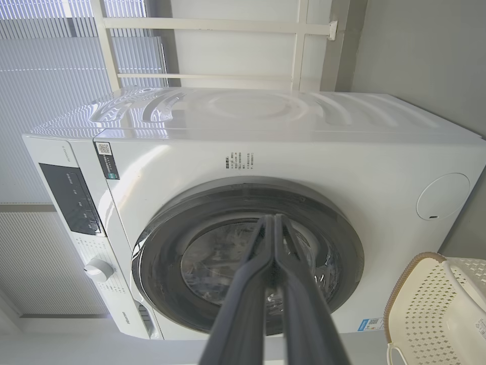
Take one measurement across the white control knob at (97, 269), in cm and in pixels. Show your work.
True size ≈ 5.0 cm
Opposite edges: (90, 261), (107, 279)
Size in the image = sqrt((107 - 90)^2 + (279 - 261)^2) = 25 px
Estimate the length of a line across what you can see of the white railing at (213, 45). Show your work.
True size ≈ 79.4 cm
Opposite edges: (100, 45), (304, 45)
Size in the image = 304 - 100 = 204 px
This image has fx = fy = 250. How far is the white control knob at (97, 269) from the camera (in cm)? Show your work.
Depth = focal length * true size / size in the image = 250 * 5.0 / 25 = 50.0 cm
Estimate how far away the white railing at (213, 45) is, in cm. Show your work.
Depth = focal length * true size / size in the image = 250 * 79.4 / 204 = 97.3 cm
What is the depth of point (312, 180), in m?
0.410
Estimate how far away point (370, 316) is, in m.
0.635
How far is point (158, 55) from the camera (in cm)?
101.1
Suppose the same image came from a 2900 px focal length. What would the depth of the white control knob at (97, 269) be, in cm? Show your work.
Depth = focal length * true size / size in the image = 2900 * 5.0 / 25 = 580.0 cm
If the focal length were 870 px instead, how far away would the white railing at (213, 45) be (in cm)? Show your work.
Depth = focal length * true size / size in the image = 870 * 79.4 / 204 = 338.6 cm
